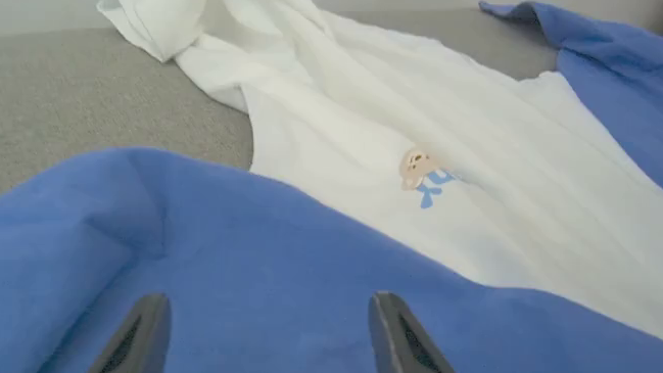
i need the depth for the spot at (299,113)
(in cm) ~26.8 cm
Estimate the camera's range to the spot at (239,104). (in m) ~0.271 m
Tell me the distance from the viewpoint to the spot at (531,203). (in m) ~0.254 m
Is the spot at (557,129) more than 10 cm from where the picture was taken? yes
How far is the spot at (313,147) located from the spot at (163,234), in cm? ~9.5 cm
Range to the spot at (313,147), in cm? ~25.1 cm
